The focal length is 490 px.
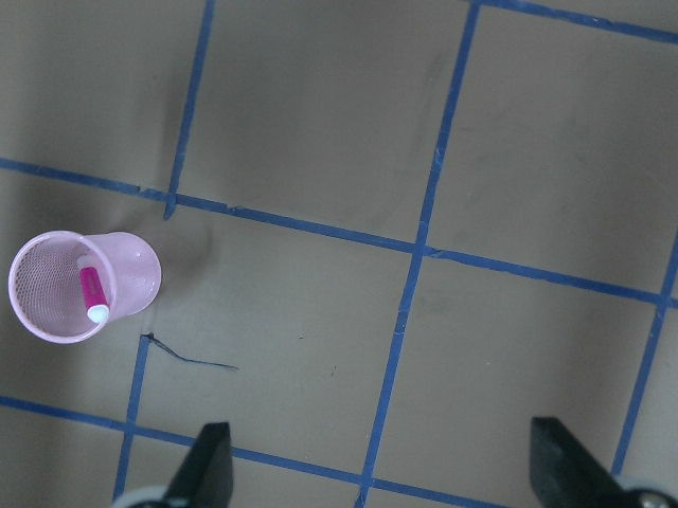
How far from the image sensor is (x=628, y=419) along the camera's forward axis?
47.9 cm

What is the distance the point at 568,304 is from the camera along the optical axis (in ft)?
1.550

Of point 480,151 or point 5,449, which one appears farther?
point 5,449

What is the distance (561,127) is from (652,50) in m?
0.106

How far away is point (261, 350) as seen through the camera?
1.605ft

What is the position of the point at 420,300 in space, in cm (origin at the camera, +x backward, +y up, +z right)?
(-47.8, -4.5, 7.7)

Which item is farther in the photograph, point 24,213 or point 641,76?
point 24,213

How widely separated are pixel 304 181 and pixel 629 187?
0.306m

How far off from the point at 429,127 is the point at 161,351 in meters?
0.343

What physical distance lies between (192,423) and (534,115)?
1.474 feet

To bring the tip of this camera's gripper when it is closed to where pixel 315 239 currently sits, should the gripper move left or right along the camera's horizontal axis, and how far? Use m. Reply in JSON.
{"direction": "left", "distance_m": 0.037}

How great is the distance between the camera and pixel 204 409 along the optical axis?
19.55 inches

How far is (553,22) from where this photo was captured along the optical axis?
453mm

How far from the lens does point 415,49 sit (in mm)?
460

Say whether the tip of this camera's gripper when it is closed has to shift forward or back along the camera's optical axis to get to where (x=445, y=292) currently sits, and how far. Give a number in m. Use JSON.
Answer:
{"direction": "forward", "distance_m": 0.317}

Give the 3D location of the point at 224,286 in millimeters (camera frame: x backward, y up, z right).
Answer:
(-486, -32, -115)

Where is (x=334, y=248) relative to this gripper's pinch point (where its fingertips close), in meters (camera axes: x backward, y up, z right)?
(-0.318, 0.063, -0.019)

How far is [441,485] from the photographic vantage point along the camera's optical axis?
49.2cm

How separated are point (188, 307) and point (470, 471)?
0.325 meters

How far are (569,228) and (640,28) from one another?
0.635 feet

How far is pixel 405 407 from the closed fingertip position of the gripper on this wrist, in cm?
34.5

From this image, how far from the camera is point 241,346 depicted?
49.0 centimetres

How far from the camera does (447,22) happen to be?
0.457 meters

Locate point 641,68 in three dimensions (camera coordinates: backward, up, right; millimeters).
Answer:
(-452, 172, 277)
